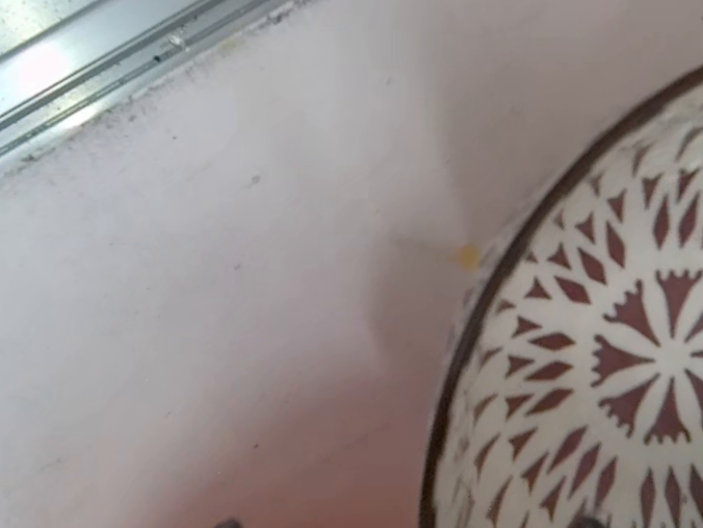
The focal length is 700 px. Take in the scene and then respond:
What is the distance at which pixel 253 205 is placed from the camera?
138 mm

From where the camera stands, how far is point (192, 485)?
152mm

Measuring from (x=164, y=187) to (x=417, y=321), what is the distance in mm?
56

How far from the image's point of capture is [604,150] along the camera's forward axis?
80mm

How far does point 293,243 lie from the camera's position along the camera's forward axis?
0.461 ft

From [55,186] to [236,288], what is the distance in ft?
0.124

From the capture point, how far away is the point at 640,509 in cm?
14.2

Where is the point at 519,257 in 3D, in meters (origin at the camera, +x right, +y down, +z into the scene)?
(0.020, -0.001, 0.082)

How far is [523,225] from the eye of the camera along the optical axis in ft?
0.268

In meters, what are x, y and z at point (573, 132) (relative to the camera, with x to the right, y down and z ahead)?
(0.045, -0.025, 0.137)

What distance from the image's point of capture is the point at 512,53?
0.435 ft

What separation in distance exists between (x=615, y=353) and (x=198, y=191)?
0.086 m

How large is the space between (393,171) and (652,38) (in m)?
0.058

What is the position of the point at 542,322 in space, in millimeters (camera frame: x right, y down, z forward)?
(35, 9, 129)

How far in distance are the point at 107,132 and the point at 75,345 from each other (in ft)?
0.128

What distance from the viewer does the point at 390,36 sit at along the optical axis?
0.131 m

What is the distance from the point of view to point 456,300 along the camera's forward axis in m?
0.145
